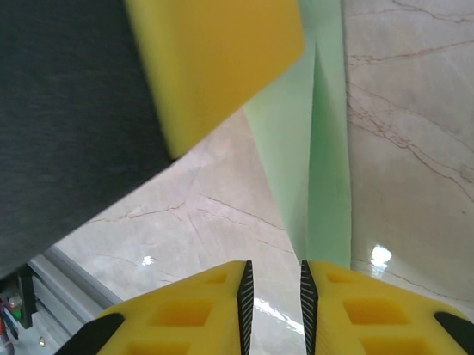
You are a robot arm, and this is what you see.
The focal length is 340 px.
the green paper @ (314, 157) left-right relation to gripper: right
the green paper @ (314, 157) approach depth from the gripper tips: 1 inch
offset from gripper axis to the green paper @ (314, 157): right by 0.5 inches, then up by 0.9 inches
